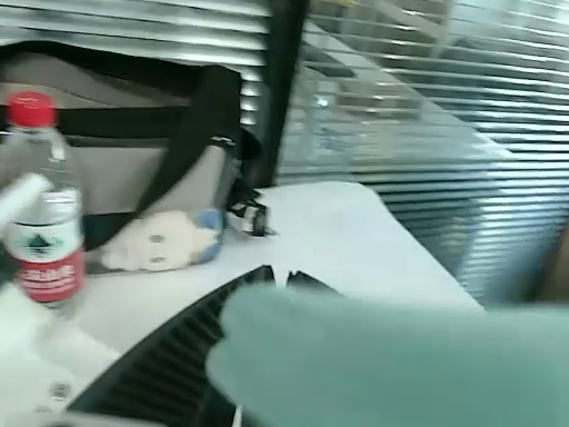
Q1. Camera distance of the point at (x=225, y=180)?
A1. 54.5 cm

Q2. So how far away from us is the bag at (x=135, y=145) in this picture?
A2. 47.7 cm

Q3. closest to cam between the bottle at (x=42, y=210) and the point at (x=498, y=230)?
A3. The bottle at (x=42, y=210)

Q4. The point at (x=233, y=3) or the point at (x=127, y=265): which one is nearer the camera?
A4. The point at (x=127, y=265)

